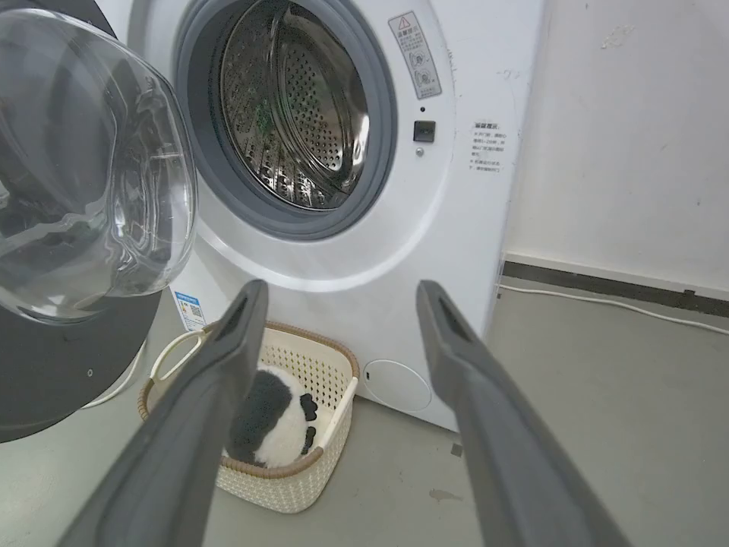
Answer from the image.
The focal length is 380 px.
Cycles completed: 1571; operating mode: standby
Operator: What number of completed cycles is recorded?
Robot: The number of completed cycles recorded is 1571.
Operator: Which is the more distant of point <270, 431> and point <656, 436>?
Robot: point <656, 436>
Operator: Find which of the washing machine at <381, 229> and point <657, 319> lies farther from the camera.
Robot: point <657, 319>
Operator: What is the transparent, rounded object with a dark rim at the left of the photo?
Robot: An open washing machine door.
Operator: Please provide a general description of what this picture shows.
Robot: The picture shows a gripper's two grey fingers in front of an open white front-loading appliance, with a cream basket holding a plush item on the grey floor.
Operator: Say the depth of point <506, 125>. Report lengths in m.
Robot: about 0.354 metres
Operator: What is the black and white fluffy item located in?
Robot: The black and white fluffy item is in the cream woven-style basket.
